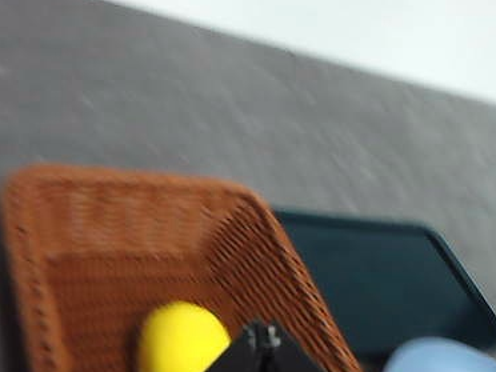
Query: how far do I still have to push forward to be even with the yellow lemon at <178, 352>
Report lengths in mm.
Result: 170 millimeters
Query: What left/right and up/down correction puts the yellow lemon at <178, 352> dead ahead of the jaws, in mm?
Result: 47 millimeters to the left; 113 millimeters down
